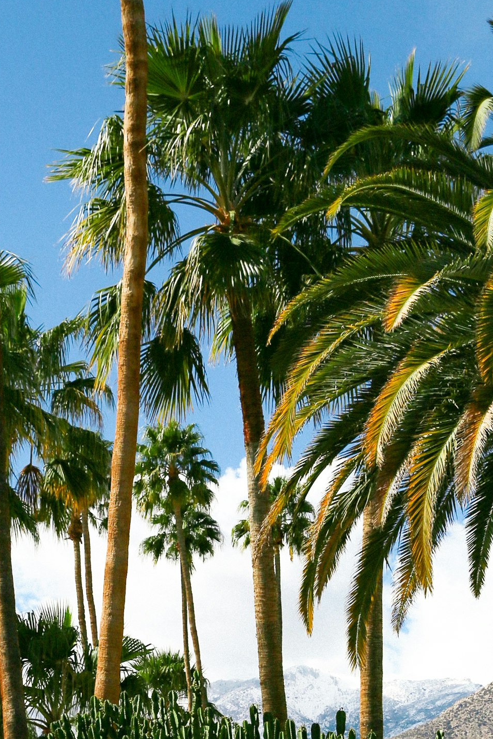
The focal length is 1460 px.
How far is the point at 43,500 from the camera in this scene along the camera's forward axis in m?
31.5

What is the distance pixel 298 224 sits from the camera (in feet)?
64.7

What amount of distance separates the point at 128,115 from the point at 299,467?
5097 millimetres

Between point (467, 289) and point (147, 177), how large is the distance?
19.8 ft

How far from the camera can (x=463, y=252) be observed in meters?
15.9

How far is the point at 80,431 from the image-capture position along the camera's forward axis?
28672 mm

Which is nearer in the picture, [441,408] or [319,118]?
[441,408]

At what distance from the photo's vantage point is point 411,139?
1572cm

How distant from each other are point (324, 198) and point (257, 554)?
4880mm

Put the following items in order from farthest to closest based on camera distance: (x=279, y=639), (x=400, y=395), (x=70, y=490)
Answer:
(x=70, y=490)
(x=279, y=639)
(x=400, y=395)

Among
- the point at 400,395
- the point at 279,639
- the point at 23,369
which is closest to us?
the point at 400,395

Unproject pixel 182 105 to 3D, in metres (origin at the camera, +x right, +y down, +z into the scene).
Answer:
(-0.87, -3.63, 20.47)

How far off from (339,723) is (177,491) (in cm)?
2692

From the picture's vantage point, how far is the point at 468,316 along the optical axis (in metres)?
15.2

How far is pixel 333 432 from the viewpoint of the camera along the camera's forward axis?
54.4ft

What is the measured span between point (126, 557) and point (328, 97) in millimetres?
7145

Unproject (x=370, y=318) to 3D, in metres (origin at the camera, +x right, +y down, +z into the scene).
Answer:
(1.28, -0.52, 15.10)

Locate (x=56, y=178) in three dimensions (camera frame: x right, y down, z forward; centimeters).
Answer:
(-275, -277, 2156)

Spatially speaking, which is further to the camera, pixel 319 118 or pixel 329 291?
pixel 319 118

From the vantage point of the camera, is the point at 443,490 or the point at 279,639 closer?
the point at 443,490

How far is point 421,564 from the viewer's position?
46.2 ft

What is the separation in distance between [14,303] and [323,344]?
47.4 feet

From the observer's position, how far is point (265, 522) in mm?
17560
